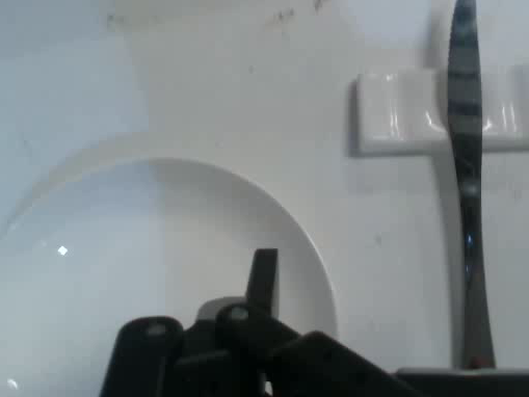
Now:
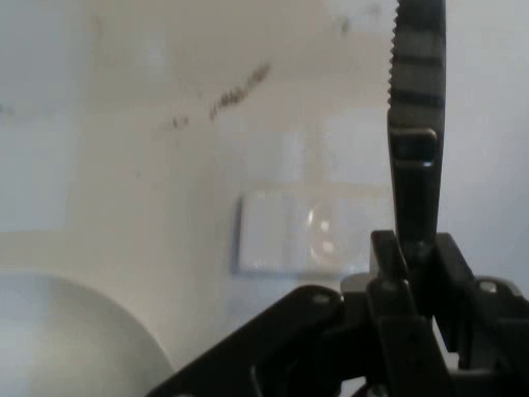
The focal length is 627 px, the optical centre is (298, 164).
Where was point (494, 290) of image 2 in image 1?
on the gripper
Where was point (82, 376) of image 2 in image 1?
[221, 263]
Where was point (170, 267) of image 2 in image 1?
[292, 157]
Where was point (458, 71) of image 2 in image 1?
out of view
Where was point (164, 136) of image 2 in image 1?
[272, 31]
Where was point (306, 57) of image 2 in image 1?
out of view
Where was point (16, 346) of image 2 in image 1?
[155, 239]
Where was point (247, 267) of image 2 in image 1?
[368, 146]
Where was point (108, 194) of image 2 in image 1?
[224, 92]
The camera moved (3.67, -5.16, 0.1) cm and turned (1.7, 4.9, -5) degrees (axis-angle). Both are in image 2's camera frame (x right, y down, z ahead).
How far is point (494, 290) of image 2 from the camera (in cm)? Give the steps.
In image 1: it moves with the camera, so can't triangulate
Depth by eye ≈ 13.9 cm
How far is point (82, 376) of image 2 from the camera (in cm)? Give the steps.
In image 1: (221, 263)
Lens distortion: small
With the camera's turn undone = (221, 263) rotated by (-1.7, -4.9, 5) degrees = (156, 274)
Disparity in y = 274 − 376 = -102 px
Pixels from centre = 274 − 164 = 110 px
Depth = (focal length × move down − pixels from centre × move ahead) / disparity = (627 × (-5.16) − 110 × 0.1) / (-102) = (-3235.32 − 11) / (-102) = -3246.32 / (-102) = 31.8 cm
